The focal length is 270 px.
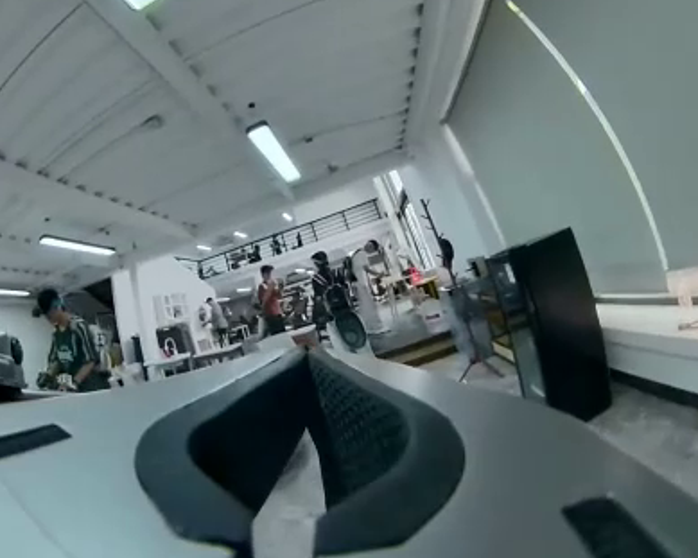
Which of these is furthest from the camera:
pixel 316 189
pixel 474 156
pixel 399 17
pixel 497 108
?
pixel 316 189

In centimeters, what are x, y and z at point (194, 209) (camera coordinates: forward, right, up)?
(325.2, -212.5, 90.3)

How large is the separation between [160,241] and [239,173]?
2.16 m

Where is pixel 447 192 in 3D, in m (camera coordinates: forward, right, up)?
(3.111, 1.224, 1.004)

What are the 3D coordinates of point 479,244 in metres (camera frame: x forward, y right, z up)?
(2.825, 1.426, 0.326)

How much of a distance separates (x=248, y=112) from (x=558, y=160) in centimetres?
241.7

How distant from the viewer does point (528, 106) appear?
56.84 inches

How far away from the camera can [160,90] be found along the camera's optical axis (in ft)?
4.28

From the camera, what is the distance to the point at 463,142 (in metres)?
2.54

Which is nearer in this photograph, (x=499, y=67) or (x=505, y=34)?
(x=505, y=34)

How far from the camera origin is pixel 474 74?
175.4cm

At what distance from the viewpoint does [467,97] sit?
204.8 centimetres

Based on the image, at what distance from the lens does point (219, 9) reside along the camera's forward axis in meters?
0.94

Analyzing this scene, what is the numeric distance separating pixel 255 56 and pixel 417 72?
1.58 meters

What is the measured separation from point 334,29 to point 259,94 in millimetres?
797

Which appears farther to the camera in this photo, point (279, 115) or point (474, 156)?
point (474, 156)

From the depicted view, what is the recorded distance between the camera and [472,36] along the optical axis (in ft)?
4.73

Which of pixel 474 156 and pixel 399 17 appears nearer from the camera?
pixel 399 17

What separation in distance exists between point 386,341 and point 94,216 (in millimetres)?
4178

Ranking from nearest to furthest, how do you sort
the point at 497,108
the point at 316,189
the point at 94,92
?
the point at 94,92 → the point at 497,108 → the point at 316,189

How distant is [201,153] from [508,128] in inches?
108.98

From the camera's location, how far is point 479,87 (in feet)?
5.89

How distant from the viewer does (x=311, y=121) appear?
2376mm
